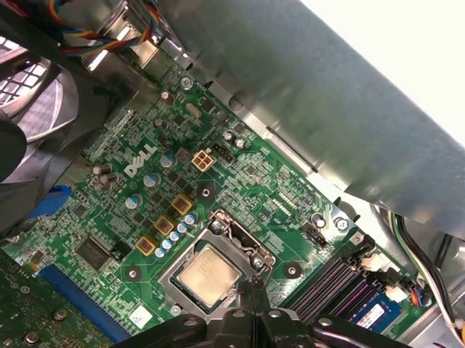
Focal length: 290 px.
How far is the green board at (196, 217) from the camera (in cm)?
19.8
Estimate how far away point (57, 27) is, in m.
0.11
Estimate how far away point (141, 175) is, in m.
0.19
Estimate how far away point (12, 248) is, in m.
0.20
